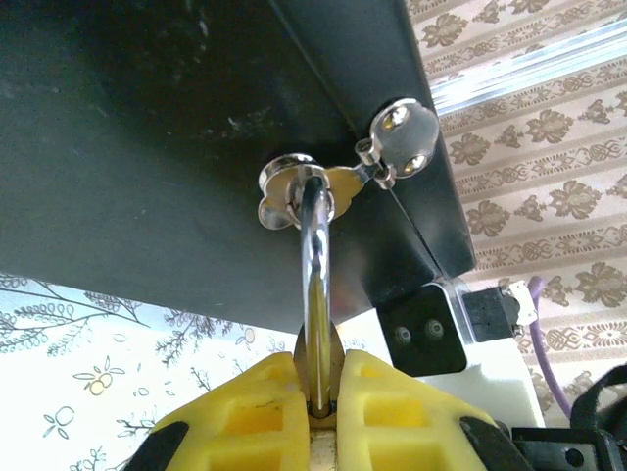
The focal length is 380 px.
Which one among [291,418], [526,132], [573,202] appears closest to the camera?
[291,418]

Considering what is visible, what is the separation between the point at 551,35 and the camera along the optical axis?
644 mm

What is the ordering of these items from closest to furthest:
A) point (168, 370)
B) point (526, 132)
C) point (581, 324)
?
1. point (168, 370)
2. point (581, 324)
3. point (526, 132)

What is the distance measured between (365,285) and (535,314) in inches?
3.46

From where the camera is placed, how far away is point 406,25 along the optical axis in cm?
6.6

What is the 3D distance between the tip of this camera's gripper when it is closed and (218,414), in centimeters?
3.4

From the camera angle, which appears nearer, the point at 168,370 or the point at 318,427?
the point at 318,427

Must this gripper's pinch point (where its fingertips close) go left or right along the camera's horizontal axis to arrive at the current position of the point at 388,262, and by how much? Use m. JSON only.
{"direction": "right", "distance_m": 0.026}

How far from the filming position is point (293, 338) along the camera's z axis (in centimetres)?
26.6

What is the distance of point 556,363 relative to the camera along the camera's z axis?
563 mm

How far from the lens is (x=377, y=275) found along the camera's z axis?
0.527 feet

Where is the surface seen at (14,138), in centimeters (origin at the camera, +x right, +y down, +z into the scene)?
(-5.6, -1.8, 6.9)

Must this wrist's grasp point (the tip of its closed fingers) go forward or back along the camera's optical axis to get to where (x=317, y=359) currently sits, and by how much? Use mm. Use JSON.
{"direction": "back", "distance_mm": 23}

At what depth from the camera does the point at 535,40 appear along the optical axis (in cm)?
65.3

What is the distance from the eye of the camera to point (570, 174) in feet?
2.062

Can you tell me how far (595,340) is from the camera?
55.2cm

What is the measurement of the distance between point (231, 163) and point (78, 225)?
44 millimetres

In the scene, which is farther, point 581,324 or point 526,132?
point 526,132

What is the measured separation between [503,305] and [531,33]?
666mm

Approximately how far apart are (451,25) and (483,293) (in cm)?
58.9

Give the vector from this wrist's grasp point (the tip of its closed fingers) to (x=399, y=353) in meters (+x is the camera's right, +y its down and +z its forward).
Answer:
(0.039, 0.023, 0.093)

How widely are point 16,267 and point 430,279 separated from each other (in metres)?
0.152

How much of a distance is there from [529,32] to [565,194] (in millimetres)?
279

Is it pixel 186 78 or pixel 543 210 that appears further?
pixel 543 210

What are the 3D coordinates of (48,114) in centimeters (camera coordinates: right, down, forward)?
(-4.7, -2.1, 6.6)

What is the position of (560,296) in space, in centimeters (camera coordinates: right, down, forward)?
(37.8, 9.4, 58.6)

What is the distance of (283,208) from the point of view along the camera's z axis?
0.098 metres
